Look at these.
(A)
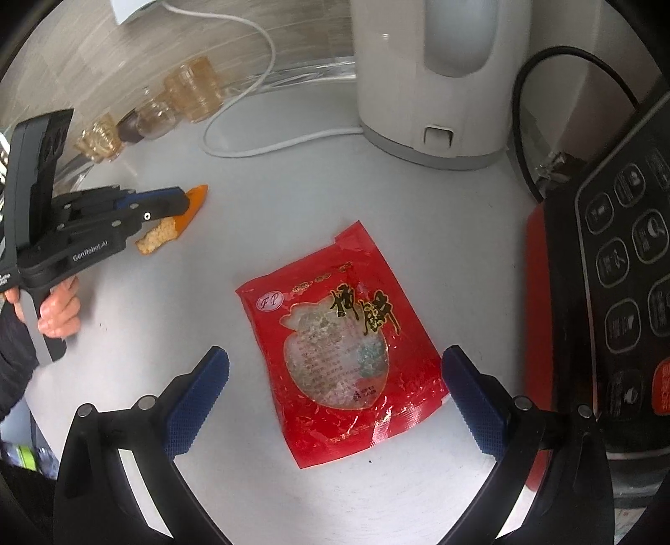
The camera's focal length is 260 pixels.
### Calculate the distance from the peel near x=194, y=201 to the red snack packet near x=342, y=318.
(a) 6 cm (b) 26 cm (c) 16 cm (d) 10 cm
c

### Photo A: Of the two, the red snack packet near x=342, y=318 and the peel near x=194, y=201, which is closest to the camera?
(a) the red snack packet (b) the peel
a

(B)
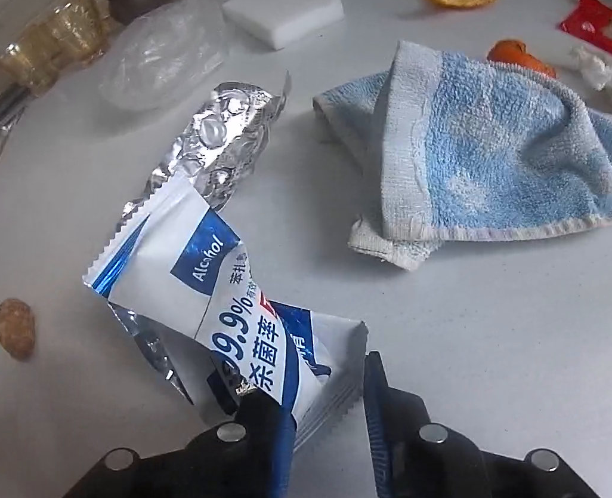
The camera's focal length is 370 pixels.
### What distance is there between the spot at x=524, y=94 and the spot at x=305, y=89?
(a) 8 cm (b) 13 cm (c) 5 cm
b

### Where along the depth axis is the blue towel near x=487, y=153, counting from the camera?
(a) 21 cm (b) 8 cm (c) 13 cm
c

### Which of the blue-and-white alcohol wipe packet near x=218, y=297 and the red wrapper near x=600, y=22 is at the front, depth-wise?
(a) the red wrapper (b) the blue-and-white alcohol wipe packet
b

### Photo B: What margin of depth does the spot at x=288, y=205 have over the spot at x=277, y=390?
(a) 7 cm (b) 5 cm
a

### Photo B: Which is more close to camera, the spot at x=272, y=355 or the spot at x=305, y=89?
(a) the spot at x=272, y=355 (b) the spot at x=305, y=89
a

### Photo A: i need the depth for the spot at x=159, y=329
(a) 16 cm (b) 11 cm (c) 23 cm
a

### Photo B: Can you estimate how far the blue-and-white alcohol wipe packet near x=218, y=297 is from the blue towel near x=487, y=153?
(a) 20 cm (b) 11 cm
b

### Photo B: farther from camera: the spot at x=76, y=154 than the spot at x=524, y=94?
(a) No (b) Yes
b

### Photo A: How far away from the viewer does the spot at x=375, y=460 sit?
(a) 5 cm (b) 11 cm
b

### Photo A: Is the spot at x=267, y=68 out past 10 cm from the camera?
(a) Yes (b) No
a

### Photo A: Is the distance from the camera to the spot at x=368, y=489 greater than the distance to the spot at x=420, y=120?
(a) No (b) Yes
a

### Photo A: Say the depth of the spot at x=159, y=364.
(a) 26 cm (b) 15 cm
b

